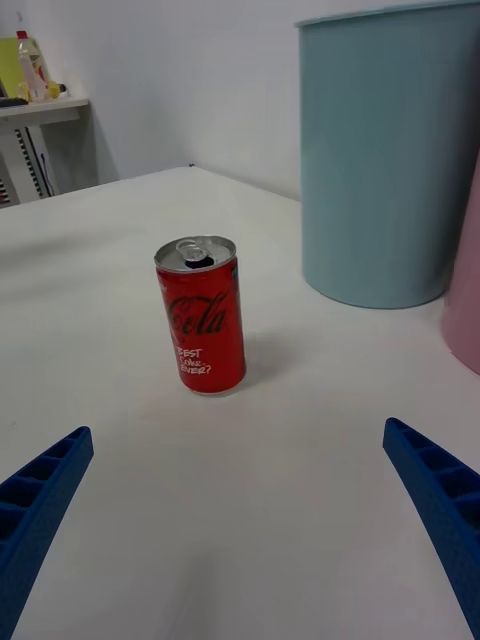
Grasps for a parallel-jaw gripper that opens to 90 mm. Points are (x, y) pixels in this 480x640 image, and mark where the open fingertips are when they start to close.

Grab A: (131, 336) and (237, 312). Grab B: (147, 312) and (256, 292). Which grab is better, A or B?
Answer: B

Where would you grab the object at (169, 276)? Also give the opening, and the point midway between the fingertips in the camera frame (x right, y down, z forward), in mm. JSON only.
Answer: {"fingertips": [[146, 301], [254, 285]], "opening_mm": 73, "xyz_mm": [-23, -20, 266]}

